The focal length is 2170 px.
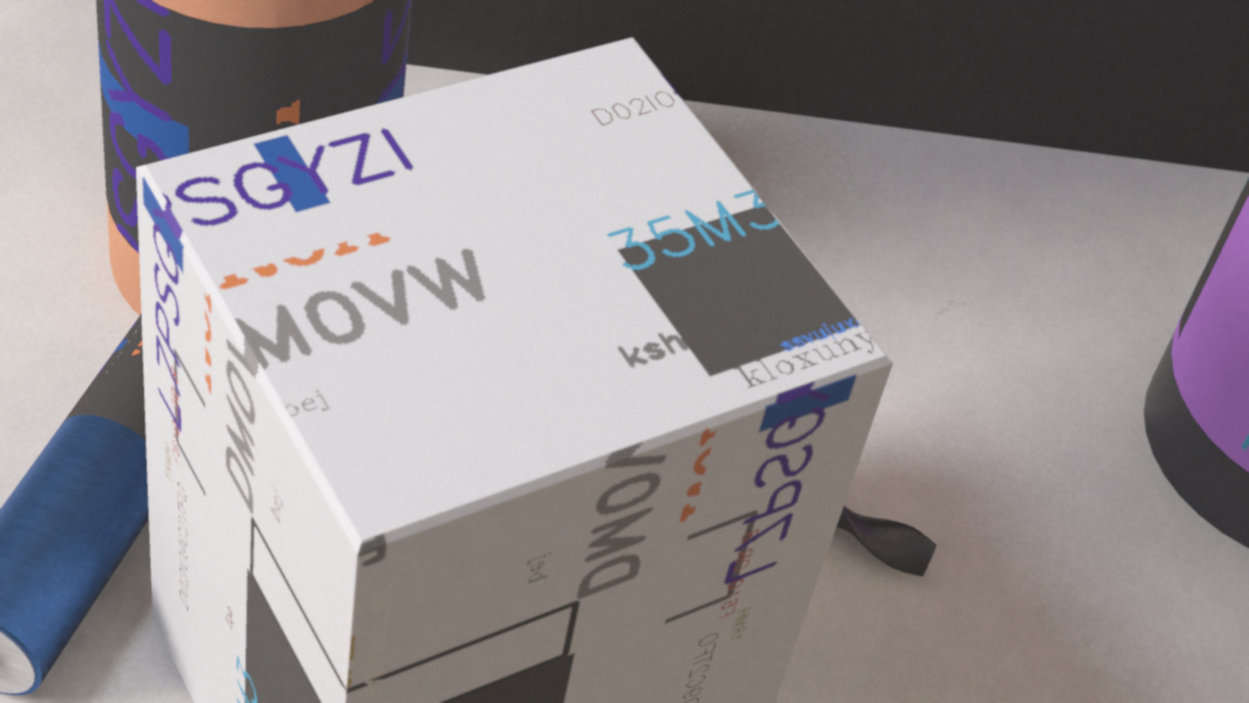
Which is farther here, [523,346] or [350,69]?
[350,69]

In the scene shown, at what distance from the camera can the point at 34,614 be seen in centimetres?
29.2

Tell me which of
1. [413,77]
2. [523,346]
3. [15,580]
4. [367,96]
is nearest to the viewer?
[523,346]

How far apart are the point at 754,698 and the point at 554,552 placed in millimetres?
65

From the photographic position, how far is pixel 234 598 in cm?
26.6

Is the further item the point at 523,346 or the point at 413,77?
the point at 413,77

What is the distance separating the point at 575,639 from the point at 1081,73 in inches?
7.52

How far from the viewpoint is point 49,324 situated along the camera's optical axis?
0.348 meters

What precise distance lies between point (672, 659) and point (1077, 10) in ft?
0.563

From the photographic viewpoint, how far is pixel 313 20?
0.301m

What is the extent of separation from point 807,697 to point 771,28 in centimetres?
13.1

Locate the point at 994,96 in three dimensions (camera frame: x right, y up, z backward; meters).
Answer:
(0.069, 0.047, -0.403)

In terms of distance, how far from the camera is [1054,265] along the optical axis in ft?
1.279

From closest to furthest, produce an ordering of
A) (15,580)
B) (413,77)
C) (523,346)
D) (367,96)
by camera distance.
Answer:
(523,346) < (15,580) < (367,96) < (413,77)

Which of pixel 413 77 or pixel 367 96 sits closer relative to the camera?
pixel 367 96

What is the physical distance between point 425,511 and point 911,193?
19.8cm

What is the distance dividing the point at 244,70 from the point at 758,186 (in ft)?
0.388

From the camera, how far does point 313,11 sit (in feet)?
0.983

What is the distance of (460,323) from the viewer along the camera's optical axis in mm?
237

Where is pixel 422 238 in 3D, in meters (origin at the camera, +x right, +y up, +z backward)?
(-0.023, 0.013, -0.244)

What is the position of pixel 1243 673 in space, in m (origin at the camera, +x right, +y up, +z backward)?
(0.095, -0.050, -0.334)

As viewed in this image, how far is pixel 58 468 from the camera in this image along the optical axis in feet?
1.006

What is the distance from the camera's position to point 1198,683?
0.332 m
